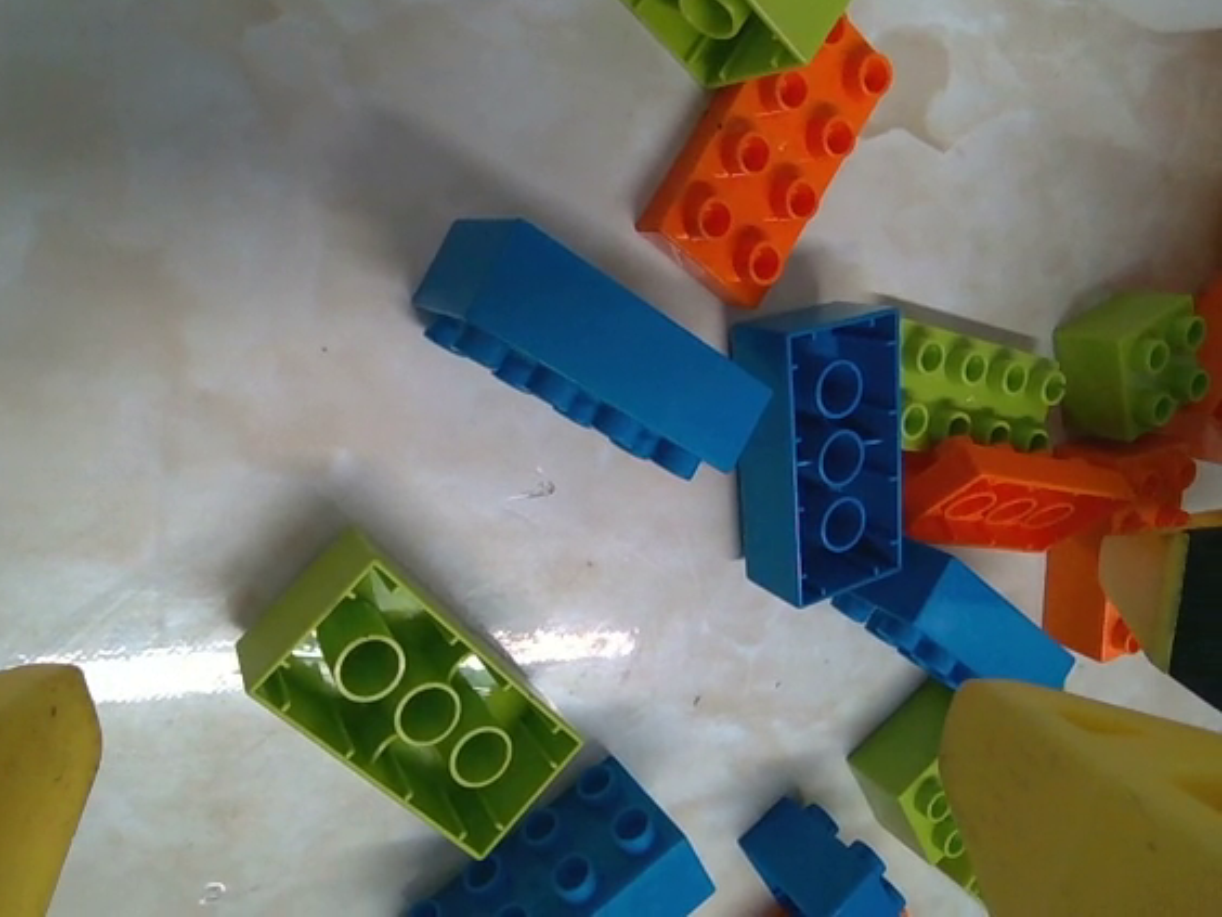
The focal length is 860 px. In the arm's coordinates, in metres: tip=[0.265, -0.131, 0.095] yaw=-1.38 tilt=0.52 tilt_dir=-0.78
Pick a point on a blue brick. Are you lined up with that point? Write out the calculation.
Blue brick: pixel (516, 304)
Spot straight below the gripper: (355, 529)
Offset right in the picture ≈ 0.022 m
Offset up in the picture ≈ 0.042 m
Picture right, in the arm's axes = (cos(yaw), sin(yaw)) = (cos(-1.38), sin(-1.38)) = (0.190, -0.982)
Picture up, in the arm's axes = (-sin(yaw), cos(yaw)) = (0.982, 0.190)
Move = offset right · picture right + offset up · picture up = 0.022 · (0.190, -0.982) + 0.042 · (0.982, 0.190) = (0.045, -0.014) m
Target = tip + move = (0.265, -0.131) + (0.045, -0.014) = (0.310, -0.145) m
Length of the move = √(0.045² + (-0.014)²) = 0.047 m
Lined up (within 0.02 m)? 0.047 ≥ 0.02, so no
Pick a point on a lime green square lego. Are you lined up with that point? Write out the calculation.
Lime green square lego: pixel (358, 657)
Spot straight below the gripper: (355, 529)
Offset right in the picture ≈ -0.001 m
Offset up in the picture ≈ -0.024 m
Picture right, in the arm's axes = (cos(yaw), sin(yaw)) = (cos(-1.38), sin(-1.38)) = (0.190, -0.982)
Picture up, in the arm's axes = (-sin(yaw), cos(yaw)) = (0.982, 0.190)
Move = offset right · picture right + offset up · picture up = -0.001 · (0.190, -0.982) + (-0.024) · (0.982, 0.190) = (-0.024, -0.004) m
Target = tip + move = (0.265, -0.131) + (-0.024, -0.004) = (0.241, -0.135) m
Length of the move = √((-0.024)² + (-0.004)²) = 0.024 m
Lined up (within 0.02 m)? 0.024 ≥ 0.02, so no
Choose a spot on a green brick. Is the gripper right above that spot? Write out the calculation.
Green brick: pixel (1127, 354)
Spot straight below the gripper: (355, 529)
Offset right in the picture ≈ 0.209 m
Offset up in the picture ≈ 0.025 m
Picture right, in the arm's axes = (cos(yaw), sin(yaw)) = (cos(-1.38), sin(-1.38)) = (0.190, -0.982)
Picture up, in the arm's axes = (-sin(yaw), cos(yaw)) = (0.982, 0.190)
Move = offset right · picture right + offset up · picture up = 0.209 · (0.190, -0.982) + 0.025 · (0.982, 0.190) = (0.064, -0.200) m
Target = tip + move = (0.265, -0.131) + (0.064, -0.200) = (0.329, -0.331) m
Length of the move = √(0.064² + (-0.200)²) = 0.210 m
Lined up (within 0.02 m)? 0.210 ≥ 0.02, so no
